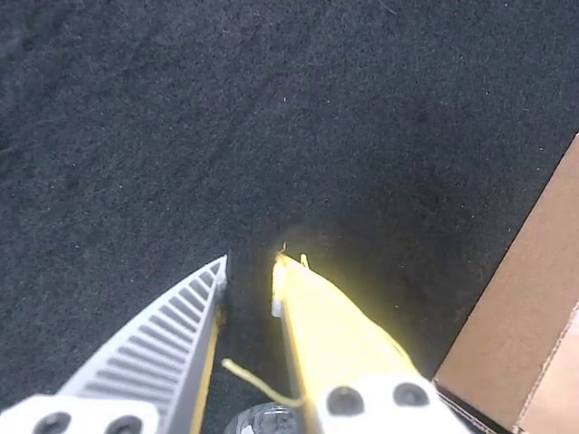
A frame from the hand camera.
Query: For this image, determine the depth of point column 52, row 246.
A) 146 mm B) 284 mm
Result: A
Query: Depth check: which is nearer the camera, point column 520, row 140 or point column 262, row 386?
A) point column 262, row 386 B) point column 520, row 140
Result: A
Query: Find the distance between point column 520, row 140 and point column 336, row 156.
A) 88 mm B) 156 mm
Result: A
Query: Estimate depth: point column 336, row 156.
A) 168 mm B) 77 mm
Result: A
Query: Between point column 151, row 153 and point column 575, row 172, which is at greater depth?
A) point column 575, row 172 B) point column 151, row 153
Result: A
Query: How far away does point column 344, row 109 sit from the point where this was shot?
A) 272 mm B) 168 mm C) 104 mm
Result: B
Query: Point column 575, row 172 is how far from point column 151, row 153?
A) 125 mm B) 177 mm
Result: B
